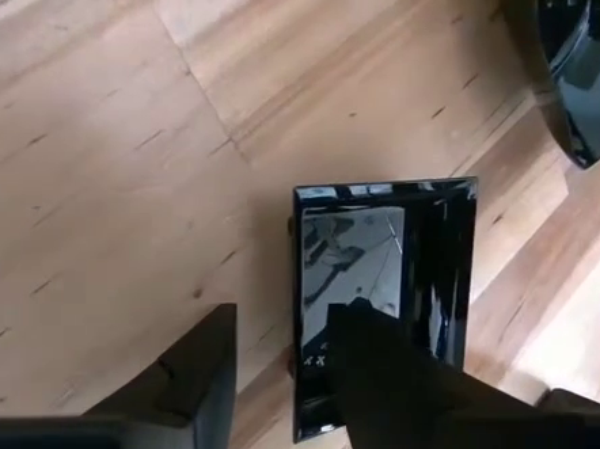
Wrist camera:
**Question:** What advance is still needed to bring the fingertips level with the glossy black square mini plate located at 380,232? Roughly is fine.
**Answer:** Around 10 millimetres

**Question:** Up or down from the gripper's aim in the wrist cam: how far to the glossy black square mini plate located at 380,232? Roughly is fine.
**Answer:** Up by 19 millimetres

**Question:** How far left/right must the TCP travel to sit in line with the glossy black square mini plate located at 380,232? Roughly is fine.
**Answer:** Right by 24 millimetres

